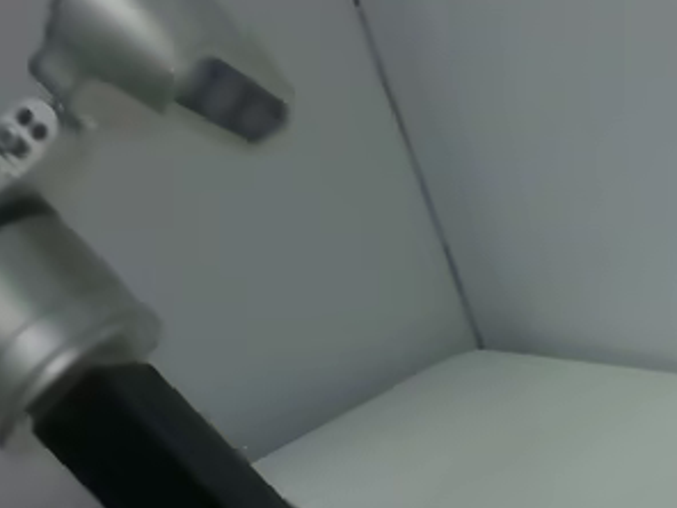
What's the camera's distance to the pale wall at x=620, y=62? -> 0.72 m, roughly.
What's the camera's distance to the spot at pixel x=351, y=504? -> 0.79 m, roughly.
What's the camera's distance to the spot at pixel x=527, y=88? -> 0.82 m, roughly.
